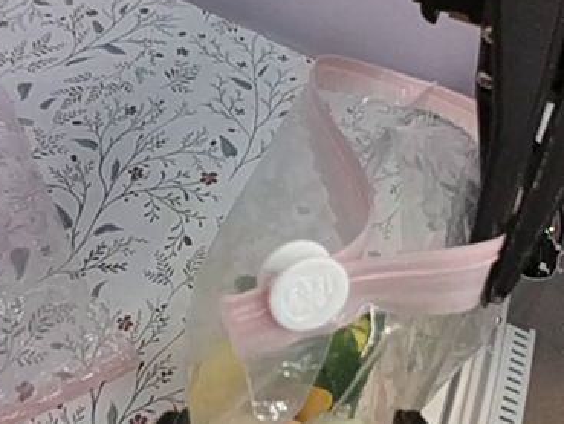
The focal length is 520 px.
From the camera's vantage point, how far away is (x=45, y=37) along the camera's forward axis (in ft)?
1.979

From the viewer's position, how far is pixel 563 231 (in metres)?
0.607

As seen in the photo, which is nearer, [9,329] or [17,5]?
[9,329]

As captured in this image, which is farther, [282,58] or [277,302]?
[282,58]

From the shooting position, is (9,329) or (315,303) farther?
(9,329)

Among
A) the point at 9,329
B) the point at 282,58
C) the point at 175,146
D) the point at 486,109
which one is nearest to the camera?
the point at 486,109

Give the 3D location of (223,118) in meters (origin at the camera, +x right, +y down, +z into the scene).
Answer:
(-0.067, -0.107, 0.589)

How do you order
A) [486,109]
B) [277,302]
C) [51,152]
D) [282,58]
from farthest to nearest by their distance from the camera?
[282,58]
[51,152]
[486,109]
[277,302]

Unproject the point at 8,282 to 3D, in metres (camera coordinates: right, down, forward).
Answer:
(-0.242, 0.066, 0.417)

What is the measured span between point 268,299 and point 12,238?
0.422 m

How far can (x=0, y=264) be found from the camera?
424 mm

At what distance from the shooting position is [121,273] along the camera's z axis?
452mm

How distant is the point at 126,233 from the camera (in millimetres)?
476

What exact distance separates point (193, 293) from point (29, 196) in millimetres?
190

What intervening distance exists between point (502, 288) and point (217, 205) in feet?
1.420

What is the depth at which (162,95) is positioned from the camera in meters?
0.589

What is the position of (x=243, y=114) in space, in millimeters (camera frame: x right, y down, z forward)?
(-45, -114, 602)

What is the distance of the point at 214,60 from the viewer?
646 millimetres

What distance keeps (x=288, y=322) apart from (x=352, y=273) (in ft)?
0.052

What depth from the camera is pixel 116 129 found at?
54.4 centimetres

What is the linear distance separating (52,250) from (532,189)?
43.7cm

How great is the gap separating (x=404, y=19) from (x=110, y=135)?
40.8cm

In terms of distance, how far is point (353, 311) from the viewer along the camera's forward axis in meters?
0.104
